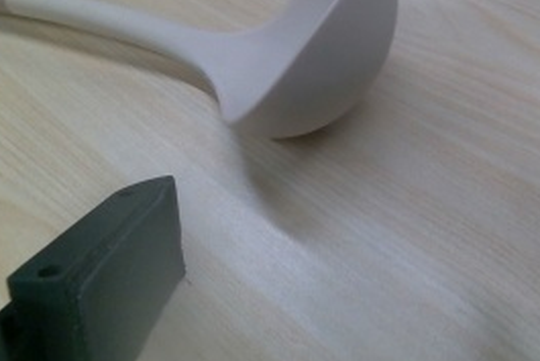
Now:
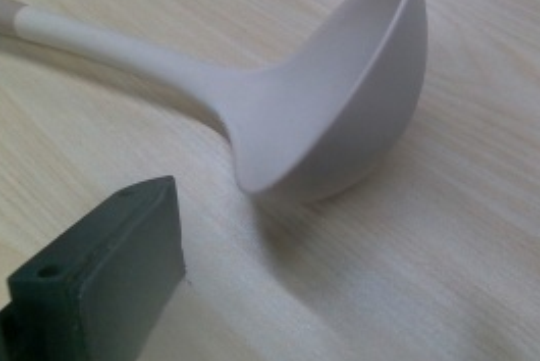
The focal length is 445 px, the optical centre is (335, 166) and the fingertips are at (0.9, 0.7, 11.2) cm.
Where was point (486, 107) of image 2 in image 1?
[459, 59]
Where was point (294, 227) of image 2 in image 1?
[278, 171]
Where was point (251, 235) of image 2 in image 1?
[239, 181]
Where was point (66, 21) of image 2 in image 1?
out of view
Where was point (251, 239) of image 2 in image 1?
[239, 184]
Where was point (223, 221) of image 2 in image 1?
[211, 170]
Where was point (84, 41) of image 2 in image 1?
[73, 14]
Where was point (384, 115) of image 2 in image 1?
[352, 57]
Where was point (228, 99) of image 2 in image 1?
[212, 58]
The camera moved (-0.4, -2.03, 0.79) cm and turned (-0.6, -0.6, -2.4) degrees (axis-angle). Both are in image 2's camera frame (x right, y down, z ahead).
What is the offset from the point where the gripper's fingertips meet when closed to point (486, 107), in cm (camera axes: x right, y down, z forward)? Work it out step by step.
Same point in image 1: (459, 59)
Lens distortion: small
Corrected for the turn = (459, 59) rotated by (0.6, 0.6, 2.4) degrees = (469, 59)
Parallax in y = 59 - 107 = -48 px
Pixels from centre = 59 - 166 = -107 px
Depth = (focal length * move down - pixels from centre * move ahead) / parallax = (445 * (-2.03) - (-107) * 0.79) / (-48) = (-903.35 - (-84.53)) / (-48) = -818.82 / (-48) = 17.1 cm
Right of the camera = (x - centre x) * depth / focal length = (486 - 335) * 17.1 / 445 = 5.8 cm
Down from the camera = (y - centre y) * depth / focal length = (107 - 166) * 17.1 / 445 = -2.3 cm
From the fingertips = (right, down, depth) - fingertips = (5.8, -2.3, 17.1) - (0.9, 0.7, 11.2) = (4.9, -3.0, 5.9) cm
Between the fingers? no
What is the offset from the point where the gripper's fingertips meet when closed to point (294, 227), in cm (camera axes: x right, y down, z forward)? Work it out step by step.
Same point in image 1: (278, 171)
Lens distortion: small
Corrected for the turn = (278, 171) rotated by (0.6, 0.6, 2.4) degrees = (283, 164)
Parallax in y = 164 - 227 = -63 px
Pixels from centre = 164 - 166 = -2 px
Depth = (focal length * move down - pixels from centre * move ahead) / parallax = (445 * (-2.03) - (-2) * 0.79) / (-63) = (-903.35 - (-1.58)) / (-63) = -901.77 / (-63) = 14.3 cm
Right of the camera = (x - centre x) * depth / focal length = (294 - 335) * 14.3 / 445 = -1.3 cm
Down from the camera = (y - centre y) * depth / focal length = (227 - 166) * 14.3 / 445 = 2.0 cm
From the fingertips = (right, down, depth) - fingertips = (-1.3, 2.0, 14.3) - (0.9, 0.7, 11.2) = (-2.2, 1.3, 3.1) cm
Between the fingers? no
